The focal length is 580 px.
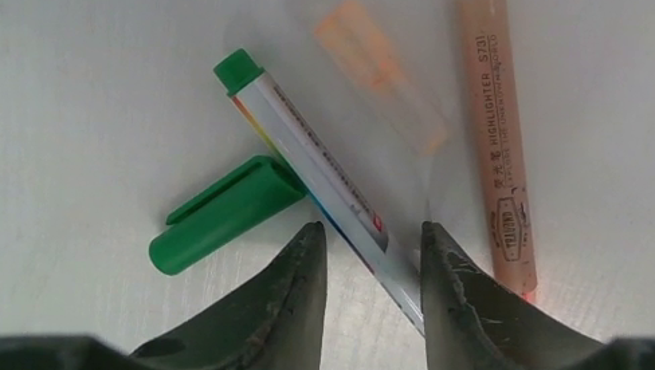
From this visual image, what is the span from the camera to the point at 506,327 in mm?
79

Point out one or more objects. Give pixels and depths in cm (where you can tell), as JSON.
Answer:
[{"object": "orange highlighter", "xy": [494, 130], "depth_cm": 13.6}, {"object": "clear orange-tinted cap", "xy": [376, 71]}, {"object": "loose green pen cap", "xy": [224, 215], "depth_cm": 14.6}, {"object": "pale-barrelled pen", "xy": [310, 158], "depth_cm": 14.0}]

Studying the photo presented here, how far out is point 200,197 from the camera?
0.150m

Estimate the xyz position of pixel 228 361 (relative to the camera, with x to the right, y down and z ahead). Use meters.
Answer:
(-0.011, 0.020, 0.067)

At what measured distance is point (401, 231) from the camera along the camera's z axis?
0.150 m

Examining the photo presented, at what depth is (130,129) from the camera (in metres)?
0.148

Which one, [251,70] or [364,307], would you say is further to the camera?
[364,307]

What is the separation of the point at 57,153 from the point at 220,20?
0.181 ft

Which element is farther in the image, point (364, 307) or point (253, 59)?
point (364, 307)

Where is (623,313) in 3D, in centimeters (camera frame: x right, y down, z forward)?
(8.2, 3.6, 15.3)

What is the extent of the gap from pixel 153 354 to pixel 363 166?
0.081m

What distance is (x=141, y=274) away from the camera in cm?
16.2

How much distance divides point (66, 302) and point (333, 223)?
8.0cm

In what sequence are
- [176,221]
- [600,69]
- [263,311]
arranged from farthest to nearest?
[176,221], [600,69], [263,311]

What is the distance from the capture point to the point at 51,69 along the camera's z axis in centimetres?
14.5

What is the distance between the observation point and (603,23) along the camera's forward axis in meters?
0.129

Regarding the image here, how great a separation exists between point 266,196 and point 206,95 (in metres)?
0.029

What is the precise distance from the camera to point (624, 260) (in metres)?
0.148
